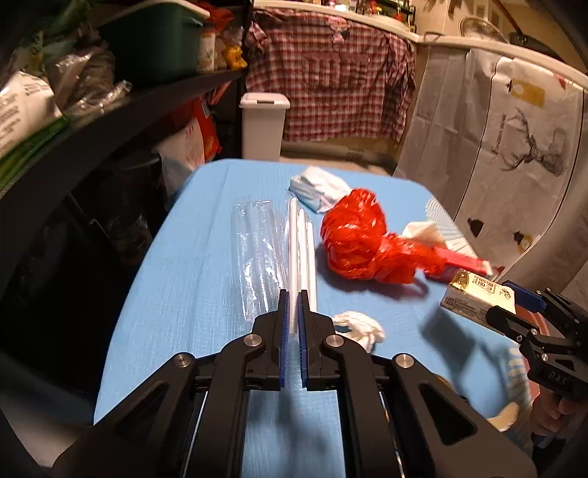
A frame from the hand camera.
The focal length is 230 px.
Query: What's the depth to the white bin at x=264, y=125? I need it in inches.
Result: It's about 31.5 in away.
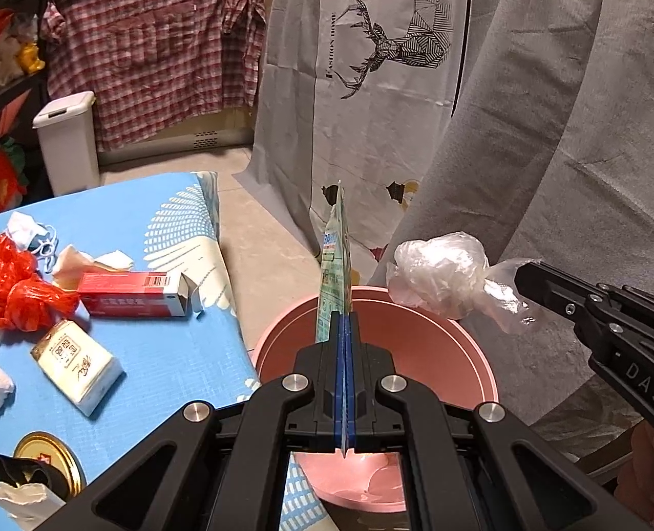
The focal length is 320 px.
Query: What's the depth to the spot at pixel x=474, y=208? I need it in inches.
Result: It's about 12.9 in away.
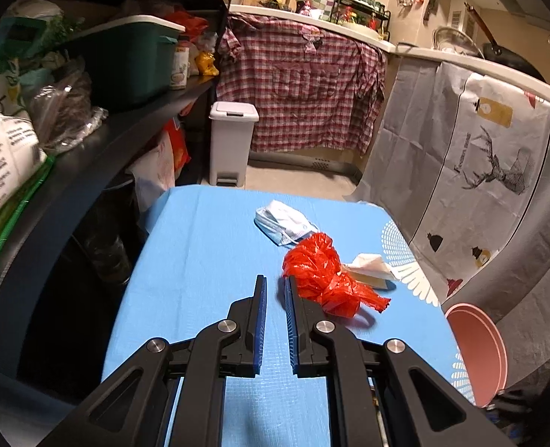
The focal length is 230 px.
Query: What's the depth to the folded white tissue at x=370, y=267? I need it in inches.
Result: It's about 11.5 in away.
